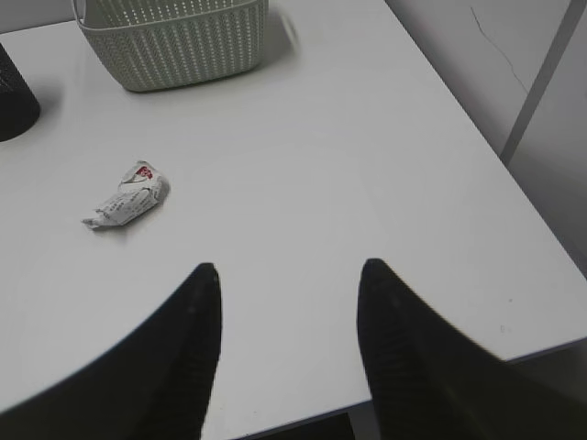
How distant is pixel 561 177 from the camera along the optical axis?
39.2 cm

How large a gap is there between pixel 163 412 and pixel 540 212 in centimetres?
43.1

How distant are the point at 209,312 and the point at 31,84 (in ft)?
1.750

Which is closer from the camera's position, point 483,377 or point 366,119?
point 483,377

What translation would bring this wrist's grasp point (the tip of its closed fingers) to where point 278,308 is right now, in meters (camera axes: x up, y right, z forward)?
(-0.056, -0.012, 0.225)

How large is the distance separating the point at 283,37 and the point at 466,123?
9.57 inches

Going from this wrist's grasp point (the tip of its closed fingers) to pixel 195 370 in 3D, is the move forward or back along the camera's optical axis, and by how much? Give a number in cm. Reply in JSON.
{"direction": "back", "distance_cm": 2.7}

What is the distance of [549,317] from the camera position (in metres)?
0.331

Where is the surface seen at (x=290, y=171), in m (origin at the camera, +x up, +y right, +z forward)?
(0.029, -0.005, 0.425)

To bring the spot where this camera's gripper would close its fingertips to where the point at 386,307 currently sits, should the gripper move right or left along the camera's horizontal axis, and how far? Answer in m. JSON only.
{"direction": "right", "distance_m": 0.020}

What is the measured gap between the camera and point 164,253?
38.1 centimetres

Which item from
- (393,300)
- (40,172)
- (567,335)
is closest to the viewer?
(393,300)

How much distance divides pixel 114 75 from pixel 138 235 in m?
0.192

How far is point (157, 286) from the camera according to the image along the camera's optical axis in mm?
364

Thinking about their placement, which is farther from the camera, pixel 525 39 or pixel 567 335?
pixel 525 39

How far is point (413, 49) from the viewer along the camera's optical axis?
1.716 feet

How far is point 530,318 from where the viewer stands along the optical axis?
33.1 cm

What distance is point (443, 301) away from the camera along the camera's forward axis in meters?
0.342

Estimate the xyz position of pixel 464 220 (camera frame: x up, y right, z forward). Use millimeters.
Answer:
(-15, 143, 383)

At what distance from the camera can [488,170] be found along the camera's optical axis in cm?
41.4

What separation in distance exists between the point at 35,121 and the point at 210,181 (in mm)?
219

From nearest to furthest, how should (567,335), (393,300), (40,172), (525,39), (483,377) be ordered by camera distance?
1. (483,377)
2. (393,300)
3. (567,335)
4. (525,39)
5. (40,172)

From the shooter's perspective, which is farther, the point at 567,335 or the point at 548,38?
the point at 548,38

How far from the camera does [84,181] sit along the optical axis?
1.422 ft

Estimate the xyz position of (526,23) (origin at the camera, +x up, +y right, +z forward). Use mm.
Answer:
(156, 200, 394)

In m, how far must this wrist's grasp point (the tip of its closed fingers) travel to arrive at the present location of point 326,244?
0.258

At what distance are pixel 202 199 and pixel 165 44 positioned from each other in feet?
0.543
